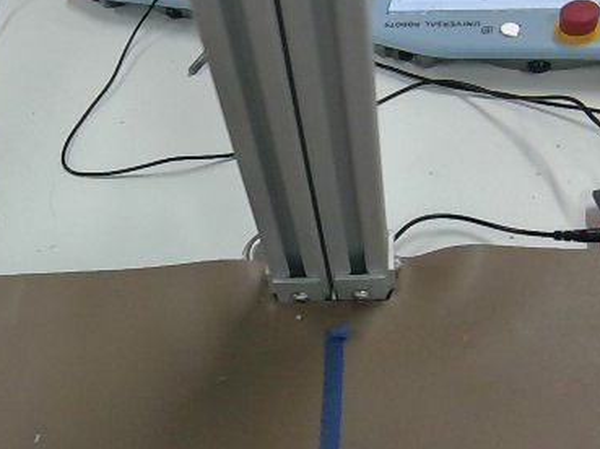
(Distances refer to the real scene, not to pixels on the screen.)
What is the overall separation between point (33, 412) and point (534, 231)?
361mm

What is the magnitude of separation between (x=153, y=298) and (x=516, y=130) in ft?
1.094

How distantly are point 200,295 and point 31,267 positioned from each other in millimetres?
243

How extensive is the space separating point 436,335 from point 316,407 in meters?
0.073

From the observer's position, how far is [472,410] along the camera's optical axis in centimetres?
37.6

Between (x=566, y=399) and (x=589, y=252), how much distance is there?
8.6cm

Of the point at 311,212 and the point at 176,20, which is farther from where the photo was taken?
the point at 176,20

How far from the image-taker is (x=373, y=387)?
0.389m

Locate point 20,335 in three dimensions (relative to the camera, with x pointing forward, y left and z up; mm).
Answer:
(442, 170, -68)

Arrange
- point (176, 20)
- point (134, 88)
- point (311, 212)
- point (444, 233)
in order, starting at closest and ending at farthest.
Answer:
1. point (311, 212)
2. point (444, 233)
3. point (134, 88)
4. point (176, 20)

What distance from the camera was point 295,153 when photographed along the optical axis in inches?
12.86

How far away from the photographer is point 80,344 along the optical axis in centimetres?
43.3

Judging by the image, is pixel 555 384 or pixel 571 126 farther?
pixel 571 126

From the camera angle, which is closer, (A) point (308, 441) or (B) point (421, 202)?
(A) point (308, 441)

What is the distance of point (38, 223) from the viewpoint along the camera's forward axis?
2.108ft

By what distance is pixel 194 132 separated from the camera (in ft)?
2.234

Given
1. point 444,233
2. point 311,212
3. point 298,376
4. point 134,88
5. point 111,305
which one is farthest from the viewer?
point 134,88

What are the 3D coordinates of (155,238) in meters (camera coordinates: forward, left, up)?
(0.612, 0.120, -0.011)

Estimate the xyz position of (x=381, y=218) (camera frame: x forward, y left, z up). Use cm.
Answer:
(36.3, -3.8, 0.3)

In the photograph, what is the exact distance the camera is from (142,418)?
397 mm

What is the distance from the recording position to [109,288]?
45.3cm

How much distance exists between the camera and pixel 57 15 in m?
0.830

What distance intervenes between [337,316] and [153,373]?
0.352 ft
